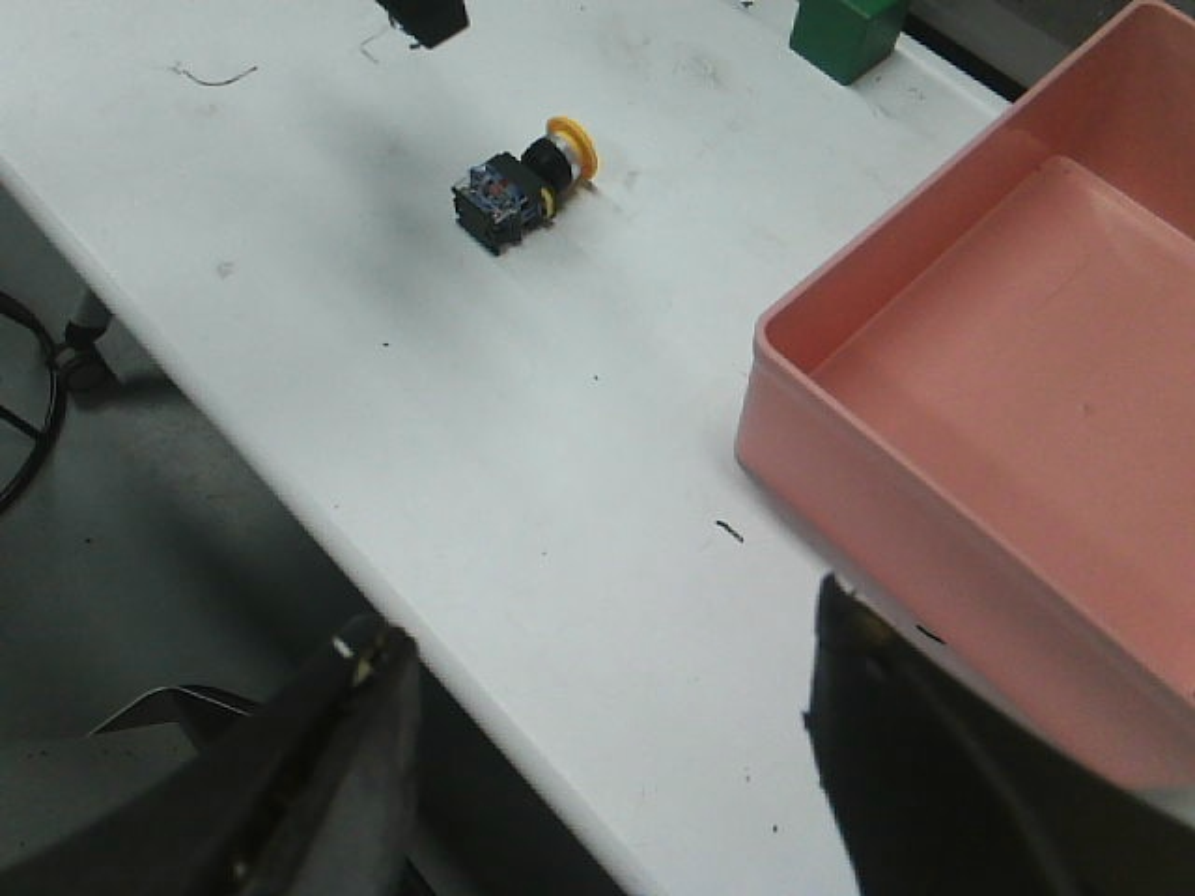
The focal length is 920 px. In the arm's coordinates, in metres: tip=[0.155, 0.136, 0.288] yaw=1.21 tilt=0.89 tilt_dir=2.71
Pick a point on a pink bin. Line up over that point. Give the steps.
Pink bin: pixel (1009, 392)
Going straight down, the gripper lands at: (554, 876)
Error right in the image ≈ 0.228 m
Error up in the image ≈ 0.220 m
Image right, in the arm's axes = (cos(yaw), sin(yaw)) = (cos(1.21), sin(1.21)) = (0.353, 0.936)
Image up, in the arm's axes = (-sin(yaw), cos(yaw)) = (-0.936, 0.353)
Move = error right × image right + error up × image up = 0.228 × (0.353, 0.936) + 0.220 × (-0.936, 0.353) = (-0.125, 0.291) m
Goal = tip + move = (0.155, 0.136) + (-0.125, 0.291) = (0.030, 0.427) m
Length of the move = √((-0.125)² + 0.291²) = 0.317 m
Lined up to begin with (within 0.02 m)? 0.317 ≥ 0.02, so no
